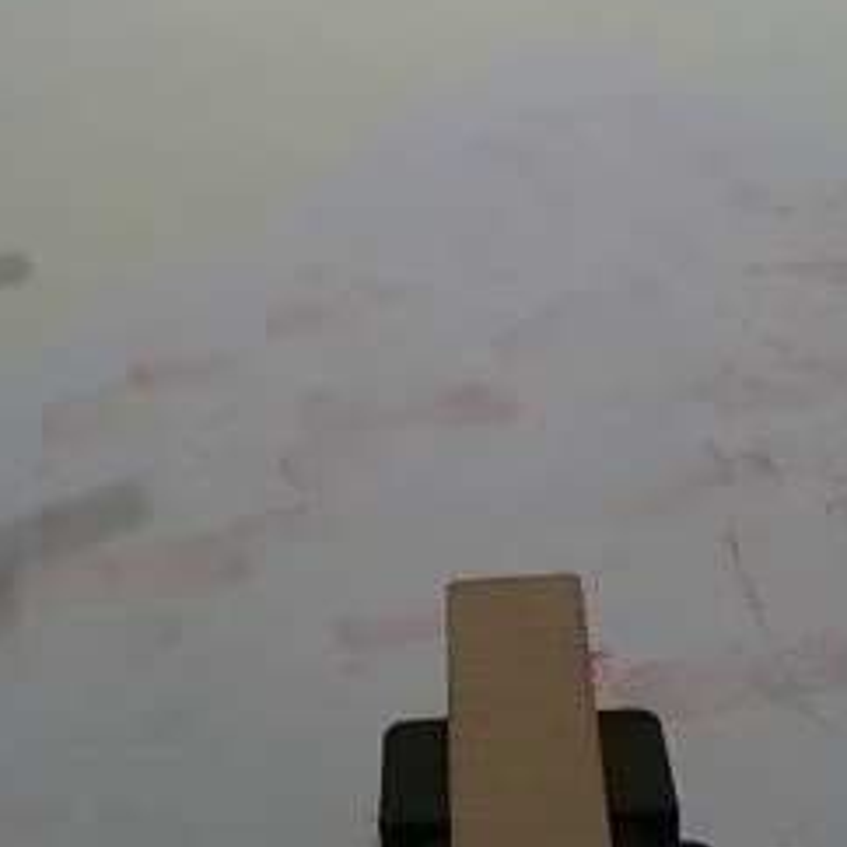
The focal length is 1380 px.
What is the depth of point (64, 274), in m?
0.311
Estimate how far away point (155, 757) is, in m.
0.216
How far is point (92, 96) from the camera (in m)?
0.372
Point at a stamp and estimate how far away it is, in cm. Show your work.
Position in the image: (519, 750)
Edges: (446, 805), (606, 797)
Apparent size = √((606 - 446)² + (805 - 797)²) = 160 px
Actual size ≈ 1.8 cm
Distance from the camera = focal length × actual size / apparent size = 1380 × 1.8 / 160 = 15.5 cm
